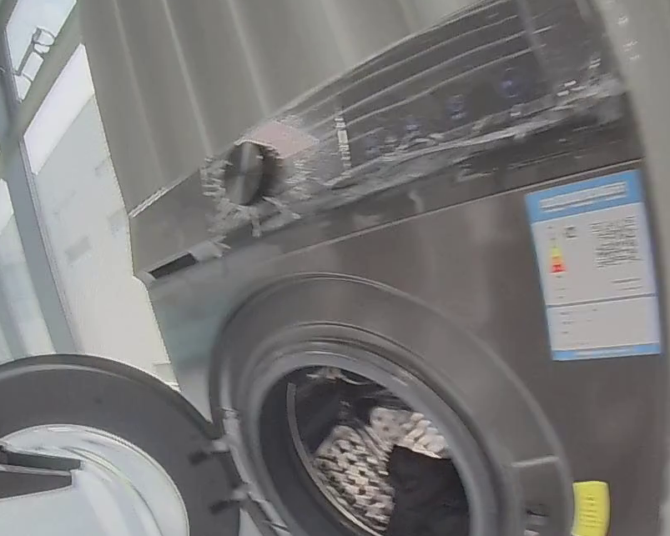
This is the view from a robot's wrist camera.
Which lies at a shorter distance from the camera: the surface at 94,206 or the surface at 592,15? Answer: surface at 592,15
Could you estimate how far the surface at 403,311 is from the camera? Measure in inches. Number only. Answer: 13.4
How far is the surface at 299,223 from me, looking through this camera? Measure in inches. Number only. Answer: 14.7
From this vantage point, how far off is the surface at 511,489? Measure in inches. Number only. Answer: 12.2
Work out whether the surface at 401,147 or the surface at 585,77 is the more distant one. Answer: surface at 401,147
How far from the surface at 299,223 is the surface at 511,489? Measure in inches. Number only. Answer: 11.2
